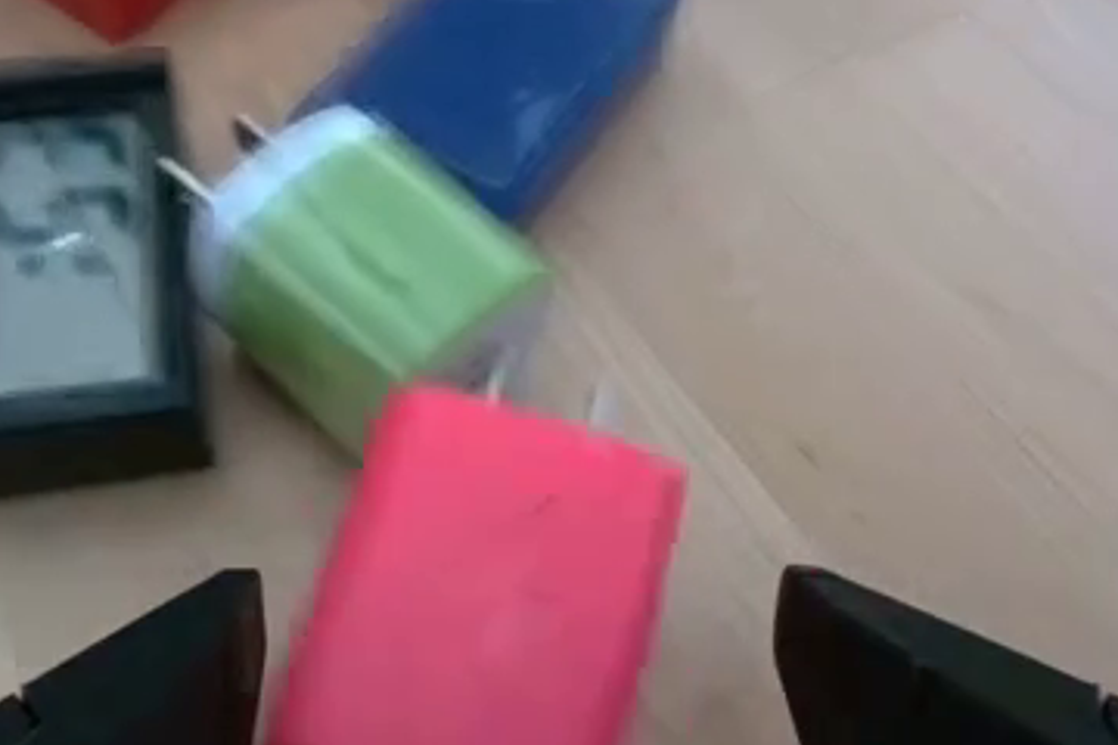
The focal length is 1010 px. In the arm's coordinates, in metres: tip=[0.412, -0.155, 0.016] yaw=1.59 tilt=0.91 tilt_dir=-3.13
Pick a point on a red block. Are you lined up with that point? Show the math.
Red block: at (479, 622)
Spot straight below the gripper: (515, 607)
Offset right in the picture ≈ -0.005 m
Offset up in the picture ≈ -0.008 m
Picture right, in the arm's axes = (cos(yaw), sin(yaw)) = (cos(1.59), sin(1.59)) = (-0.019, 1.000)
Picture up, in the arm's axes = (-sin(yaw), cos(yaw)) = (-1.000, -0.019)
Move = offset right · picture right + offset up · picture up = -0.005 · (-0.019, 1.000) + (-0.008) · (-1.000, -0.019) = (0.008, -0.005) m
Goal = tip + move = (0.412, -0.155) + (0.008, -0.005) = (0.420, -0.160) m
Distance to move = √(0.008² + (-0.005)²) = 0.009 m
Lined up (within 0.02 m)? 0.009 < 0.02, so yes
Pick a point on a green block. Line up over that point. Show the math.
Green block: at (371, 262)
Spot straight below the gripper: (515, 607)
Offset right in the picture ≈ -0.016 m
Offset up in the picture ≈ 0.033 m
Picture right, in the arm's axes = (cos(yaw), sin(yaw)) = (cos(1.59), sin(1.59)) = (-0.019, 1.000)
Picture up, in the arm's axes = (-sin(yaw), cos(yaw)) = (-1.000, -0.019)
Move = offset right · picture right + offset up · picture up = -0.016 · (-0.019, 1.000) + 0.033 · (-1.000, -0.019) = (-0.033, -0.017) m
Goal = tip + move = (0.412, -0.155) + (-0.033, -0.017) = (0.379, -0.172) m
Distance to move = √((-0.033)² + (-0.017)²) = 0.037 m
Lined up before the move (within 0.02 m)? 0.037 ≥ 0.02, so no
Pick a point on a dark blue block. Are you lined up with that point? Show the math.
Dark blue block: at (523, 26)
Spot straight below the gripper: (515, 607)
Offset right in the picture ≈ 0.005 m
Offset up in the picture ≈ 0.088 m
Picture right, in the arm's axes = (cos(yaw), sin(yaw)) = (cos(1.59), sin(1.59)) = (-0.019, 1.000)
Picture up, in the arm's axes = (-sin(yaw), cos(yaw)) = (-1.000, -0.019)
Move = offset right · picture right + offset up · picture up = 0.005 · (-0.019, 1.000) + 0.088 · (-1.000, -0.019) = (-0.088, 0.003) m
Goal = tip + move = (0.412, -0.155) + (-0.088, 0.003) = (0.324, -0.152) m
Distance to move = √((-0.088)² + 0.003²) = 0.088 m
Lined up (within 0.02 m)? 0.088 ≥ 0.02, so no
